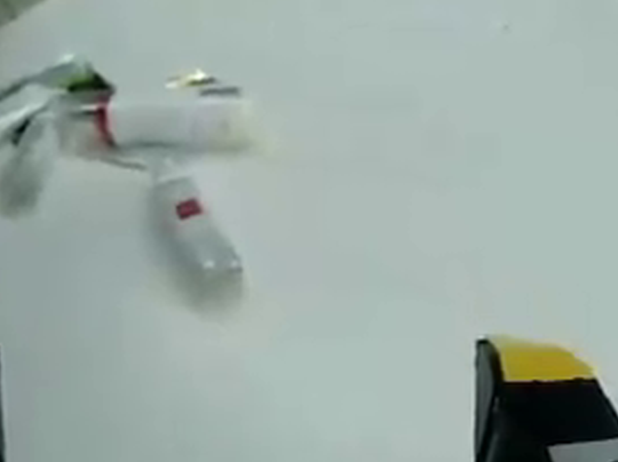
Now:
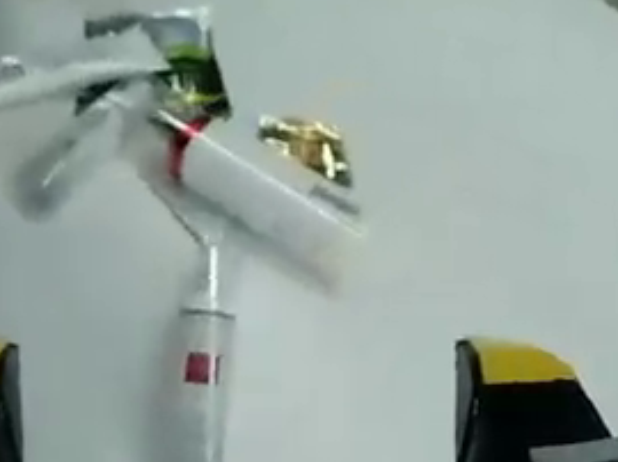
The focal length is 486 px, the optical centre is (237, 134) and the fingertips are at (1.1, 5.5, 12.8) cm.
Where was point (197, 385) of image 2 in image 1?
[188, 219]
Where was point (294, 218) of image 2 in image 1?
[200, 116]
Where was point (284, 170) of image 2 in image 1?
[178, 94]
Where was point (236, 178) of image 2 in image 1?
[150, 114]
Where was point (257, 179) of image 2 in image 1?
[164, 108]
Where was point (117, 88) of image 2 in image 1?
[39, 113]
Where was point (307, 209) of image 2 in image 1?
[205, 105]
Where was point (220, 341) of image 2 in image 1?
[191, 190]
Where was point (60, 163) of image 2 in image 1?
[24, 167]
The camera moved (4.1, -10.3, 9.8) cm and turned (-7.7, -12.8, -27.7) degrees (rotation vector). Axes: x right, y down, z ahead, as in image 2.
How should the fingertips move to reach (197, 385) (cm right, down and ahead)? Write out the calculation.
In image 1: (188, 219)
Lens distortion: too large to triangulate
Estimated depth ≈ 19.5 cm
Right of the camera ≈ -1.8 cm
Down from the camera ≈ 11.2 cm
From the fingertips = (right, down, depth) - fingertips = (-1.8, 11.2, 19.5) - (1.1, 5.5, 12.8) = (-2.9, 5.7, 6.7) cm
Is that point where the fingertips would close? no
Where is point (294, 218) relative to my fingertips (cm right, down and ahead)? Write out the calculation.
In image 1: (200, 116)
Lens distortion: small
Without the rotation = (200, 116) rotated by (7.7, 12.8, 27.7) degrees = (334, 62)
Disparity in y = 62 - 218 = -156 px
Pixels from centre = 62 - 134 = -72 px
Depth = (focal length · move down - pixels from centre · move ahead) / disparity = (486 · (-10.3) - (-72) · 9.8) / (-156) = (-5005.8 - (-705.6)) / (-156) = -4300.2 / (-156) = 27.6 cm
Right of the camera = (x - centre x) · depth / focal length = (294 - 237) · 27.6 / 486 = 3.2 cm
Down from the camera = (y - centre y) · depth / focal length = (218 - 134) · 27.6 / 486 = 4.8 cm
From the fingertips = (right, down, depth) - fingertips = (3.2, 4.8, 27.6) - (1.1, 5.5, 12.8) = (2.1, -0.7, 14.8) cm
Is that point where the fingertips would close? no
